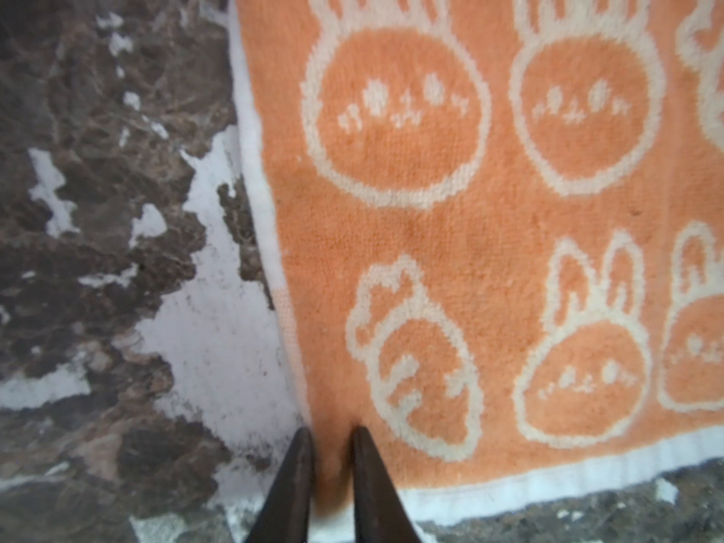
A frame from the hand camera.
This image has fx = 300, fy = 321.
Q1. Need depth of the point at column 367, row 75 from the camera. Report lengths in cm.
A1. Around 8.1 cm.

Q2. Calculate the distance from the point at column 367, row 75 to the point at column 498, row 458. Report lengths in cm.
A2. It comes to 12.2 cm.

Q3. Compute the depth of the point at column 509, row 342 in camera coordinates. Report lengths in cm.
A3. Approximately 10.2 cm.

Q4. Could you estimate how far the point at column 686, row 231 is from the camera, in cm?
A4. That's 11.2 cm.

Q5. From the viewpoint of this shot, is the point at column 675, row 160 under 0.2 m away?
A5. yes

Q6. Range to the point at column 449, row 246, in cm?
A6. Its depth is about 9.3 cm.

